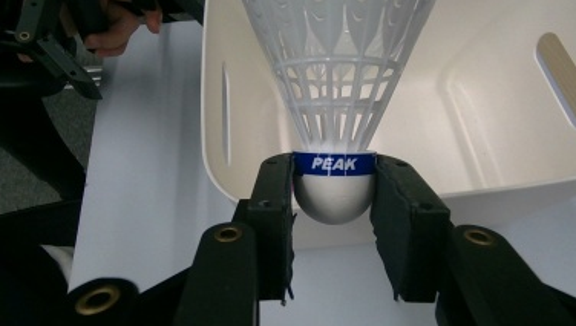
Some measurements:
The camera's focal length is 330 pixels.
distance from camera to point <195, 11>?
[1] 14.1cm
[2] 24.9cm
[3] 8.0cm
2
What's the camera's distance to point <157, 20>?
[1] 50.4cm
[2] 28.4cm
2
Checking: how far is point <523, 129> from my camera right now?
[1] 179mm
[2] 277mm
2
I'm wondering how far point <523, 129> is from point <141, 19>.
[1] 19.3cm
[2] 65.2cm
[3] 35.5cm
3
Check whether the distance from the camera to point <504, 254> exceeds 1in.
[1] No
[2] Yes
2
